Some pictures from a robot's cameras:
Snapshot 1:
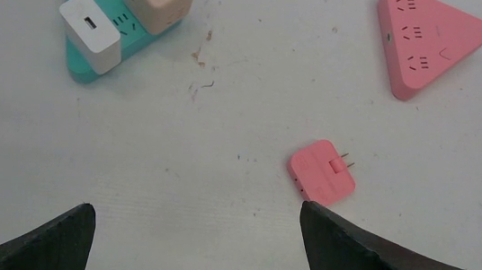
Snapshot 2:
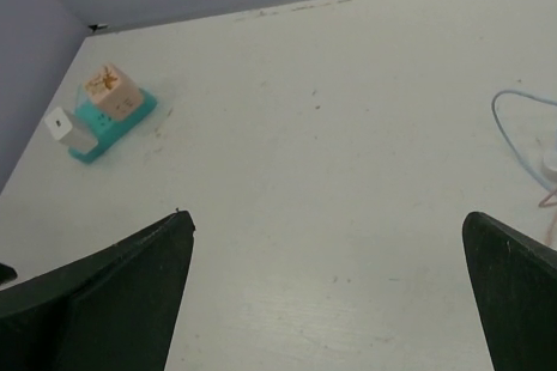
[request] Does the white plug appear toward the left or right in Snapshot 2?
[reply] left
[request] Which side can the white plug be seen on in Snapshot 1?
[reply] left
